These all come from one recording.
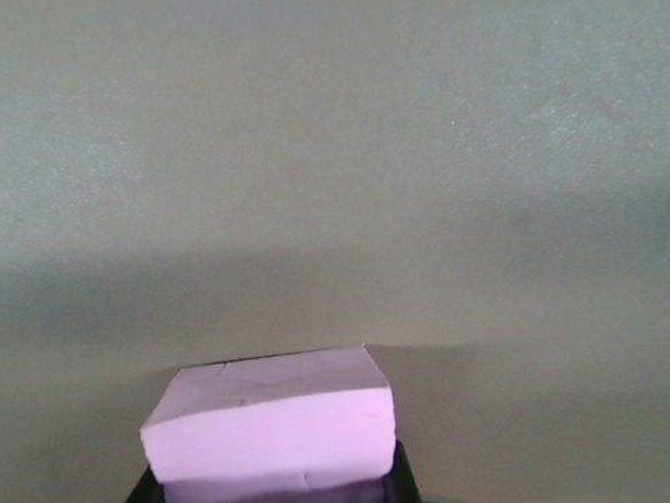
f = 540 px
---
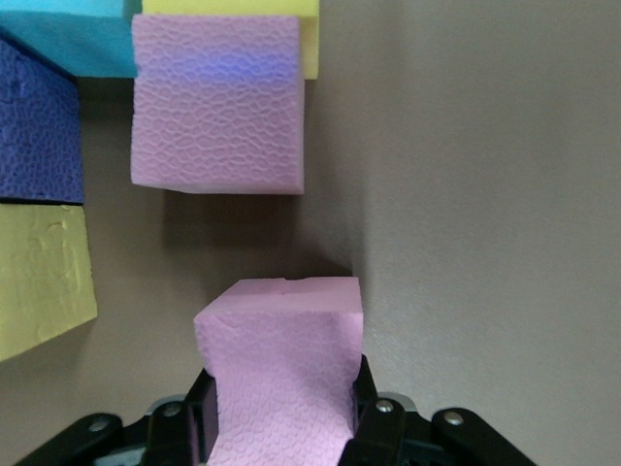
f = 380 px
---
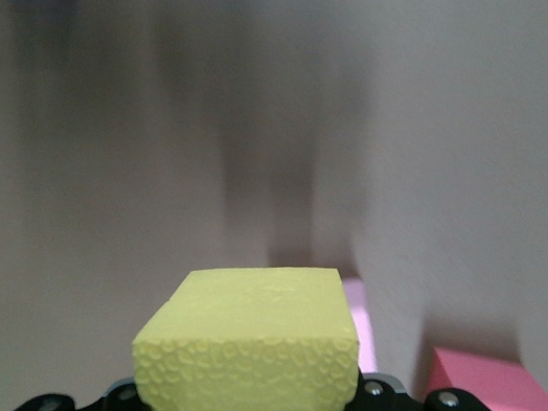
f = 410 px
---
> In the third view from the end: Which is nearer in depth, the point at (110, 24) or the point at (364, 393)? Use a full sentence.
Of the point at (110, 24) and the point at (364, 393), the one in front from the camera's view is the point at (364, 393).
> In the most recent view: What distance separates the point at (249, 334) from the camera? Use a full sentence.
Relative to the camera, the point at (249, 334) sits at a depth of 10.5 centimeters.
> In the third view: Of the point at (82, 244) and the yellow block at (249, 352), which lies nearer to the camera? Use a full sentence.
The point at (82, 244) and the yellow block at (249, 352) differ in depth, and the closer of them is the yellow block at (249, 352).
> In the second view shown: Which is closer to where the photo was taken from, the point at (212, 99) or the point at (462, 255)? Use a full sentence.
In the depth comparison of the point at (212, 99) and the point at (462, 255), the closer one is the point at (212, 99).
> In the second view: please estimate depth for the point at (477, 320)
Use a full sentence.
The camera sees the point at (477, 320) at a depth of 19.9 centimeters.
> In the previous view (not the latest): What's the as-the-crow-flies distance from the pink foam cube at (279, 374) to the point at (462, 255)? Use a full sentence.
Measured point to point, the pink foam cube at (279, 374) and the point at (462, 255) are 11.8 centimeters apart.
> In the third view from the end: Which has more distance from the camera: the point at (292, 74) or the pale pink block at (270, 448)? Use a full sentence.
Of the pale pink block at (270, 448) and the point at (292, 74), the one farther from the camera is the point at (292, 74).
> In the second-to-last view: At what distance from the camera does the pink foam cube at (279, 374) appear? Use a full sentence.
The range from the camera to the pink foam cube at (279, 374) is 13.2 centimeters.
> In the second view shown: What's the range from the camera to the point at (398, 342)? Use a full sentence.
The camera's distance to the point at (398, 342) comes out to 19.9 centimeters.
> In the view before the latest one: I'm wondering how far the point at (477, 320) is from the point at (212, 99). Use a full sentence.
The point at (477, 320) lies at a distance from the point at (212, 99) of about 16.9 centimeters.
